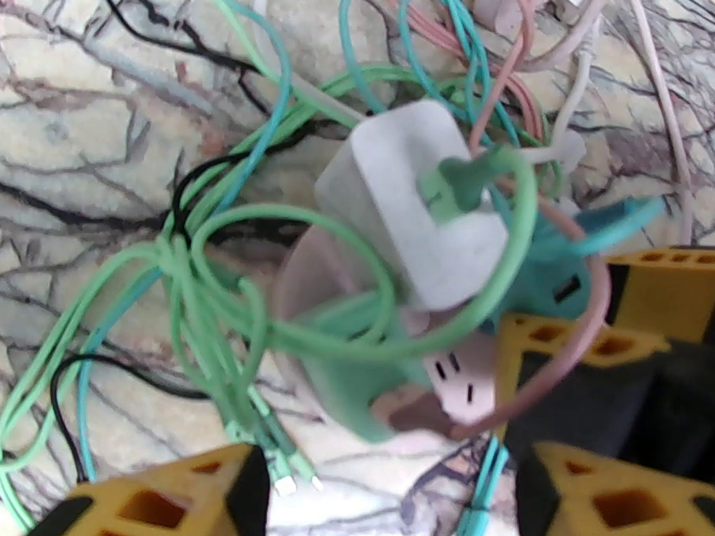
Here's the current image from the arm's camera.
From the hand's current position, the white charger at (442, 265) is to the right.
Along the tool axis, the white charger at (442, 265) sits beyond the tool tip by 0.053 metres.
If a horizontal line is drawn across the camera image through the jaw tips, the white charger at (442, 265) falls above it.
